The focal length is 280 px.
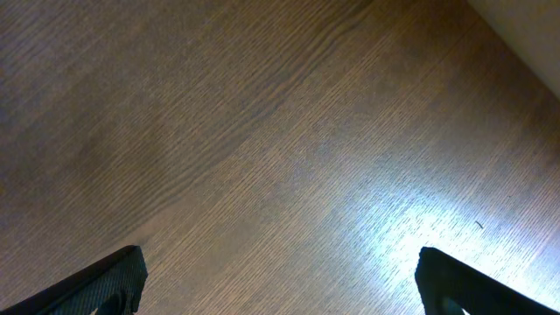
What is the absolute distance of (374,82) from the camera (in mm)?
267

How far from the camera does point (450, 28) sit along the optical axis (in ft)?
0.92

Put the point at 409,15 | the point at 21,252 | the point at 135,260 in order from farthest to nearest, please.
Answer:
1. the point at 409,15
2. the point at 21,252
3. the point at 135,260

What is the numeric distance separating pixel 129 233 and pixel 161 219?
2.8cm

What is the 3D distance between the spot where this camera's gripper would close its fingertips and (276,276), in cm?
16.8

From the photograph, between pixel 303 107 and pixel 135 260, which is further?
pixel 303 107

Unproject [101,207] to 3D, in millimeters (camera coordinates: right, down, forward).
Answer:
(-146, 43, 234)

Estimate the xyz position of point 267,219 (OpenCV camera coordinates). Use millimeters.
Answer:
(-9, 55, 249)

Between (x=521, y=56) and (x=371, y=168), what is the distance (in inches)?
7.85

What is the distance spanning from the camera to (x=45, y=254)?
0.744ft

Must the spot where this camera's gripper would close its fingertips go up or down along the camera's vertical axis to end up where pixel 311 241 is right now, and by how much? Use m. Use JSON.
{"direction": "down", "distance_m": 0.041}

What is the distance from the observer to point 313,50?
26.1cm

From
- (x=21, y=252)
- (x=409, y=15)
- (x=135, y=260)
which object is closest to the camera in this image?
(x=135, y=260)

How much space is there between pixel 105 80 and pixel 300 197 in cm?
19.5

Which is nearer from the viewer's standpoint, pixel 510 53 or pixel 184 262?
pixel 184 262

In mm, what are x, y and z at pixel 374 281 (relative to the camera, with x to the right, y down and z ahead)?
(88, 114, 257)

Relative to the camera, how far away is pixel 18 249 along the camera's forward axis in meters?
0.23

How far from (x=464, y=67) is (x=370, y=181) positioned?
15.0 cm

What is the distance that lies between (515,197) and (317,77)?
0.23 metres

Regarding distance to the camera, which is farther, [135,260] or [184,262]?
[184,262]

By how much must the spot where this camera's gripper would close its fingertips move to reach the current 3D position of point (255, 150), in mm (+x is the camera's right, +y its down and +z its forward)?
(-20, -40, 156)

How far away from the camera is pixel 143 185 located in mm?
238

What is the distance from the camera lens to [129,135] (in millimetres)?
239

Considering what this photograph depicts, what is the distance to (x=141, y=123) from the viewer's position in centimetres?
24.0

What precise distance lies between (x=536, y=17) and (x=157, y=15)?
1.111 feet

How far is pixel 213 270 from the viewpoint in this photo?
242 mm

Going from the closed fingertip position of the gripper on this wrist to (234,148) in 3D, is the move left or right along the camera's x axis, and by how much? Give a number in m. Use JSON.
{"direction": "left", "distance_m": 0.037}
